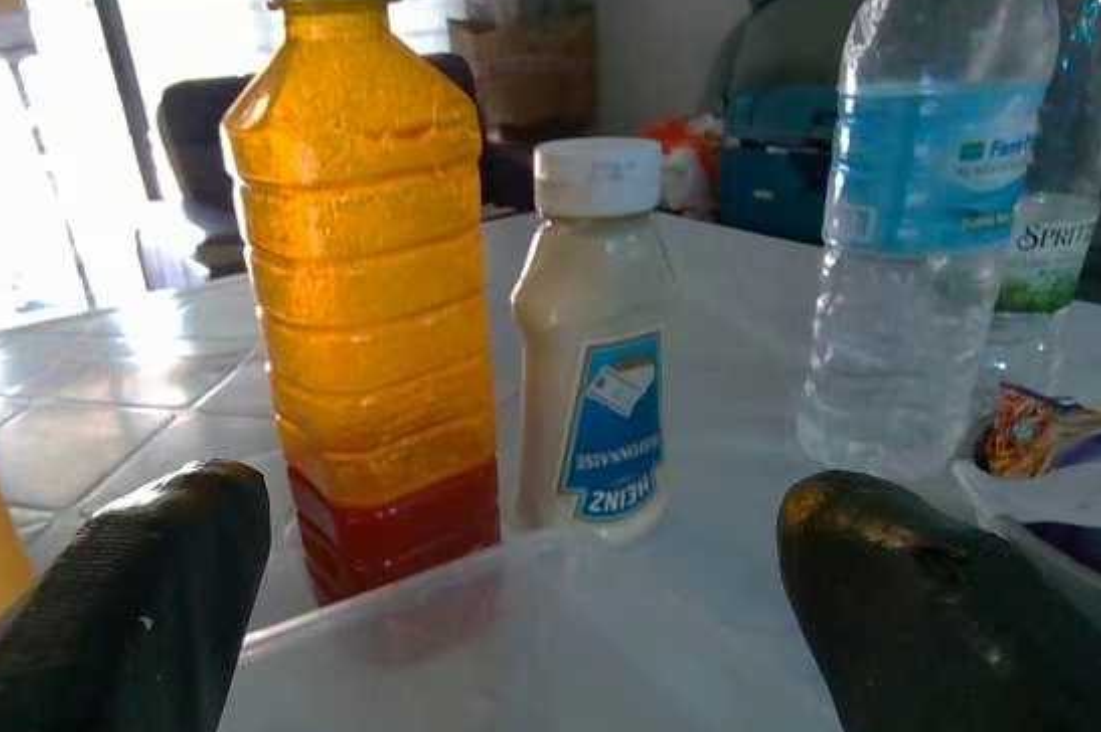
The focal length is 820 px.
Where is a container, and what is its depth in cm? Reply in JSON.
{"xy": [353, 143], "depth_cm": 19.4}
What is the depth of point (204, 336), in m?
0.58
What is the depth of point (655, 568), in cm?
29.4
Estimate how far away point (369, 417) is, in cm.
22.5
